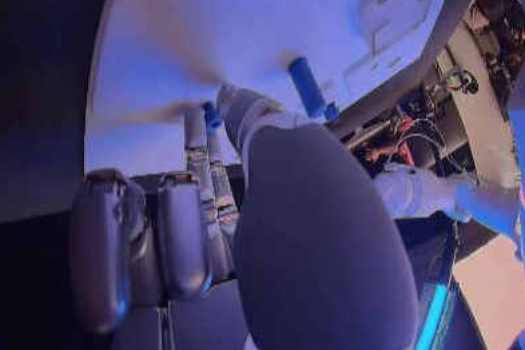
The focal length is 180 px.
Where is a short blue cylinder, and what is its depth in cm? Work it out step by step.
Pixel: (314, 104)
Edges: (295, 59), (319, 115)
Size in the image = √((319 - 295)² + (115 - 59)²) = 61 px
Actual size ≈ 4.3 cm
Distance from the camera = focal length × actual size / size in the image = 180 × 4.3 / 61 = 12.7 cm
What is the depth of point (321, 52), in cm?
14.9
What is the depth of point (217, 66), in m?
0.11
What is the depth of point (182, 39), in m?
0.08
